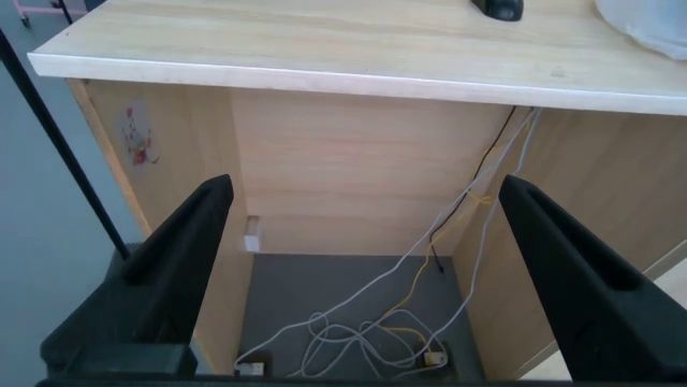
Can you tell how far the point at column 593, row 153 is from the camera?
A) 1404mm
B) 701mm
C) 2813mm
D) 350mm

B

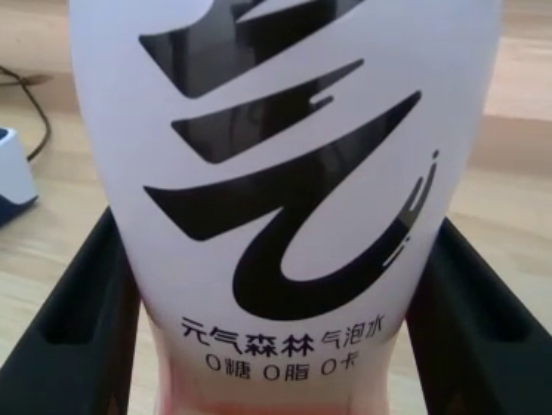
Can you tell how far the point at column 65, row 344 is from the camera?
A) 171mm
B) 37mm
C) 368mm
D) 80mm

D

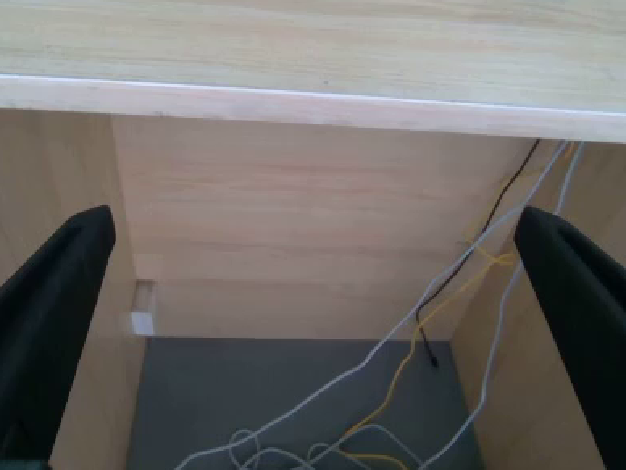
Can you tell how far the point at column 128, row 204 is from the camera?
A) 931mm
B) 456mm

A

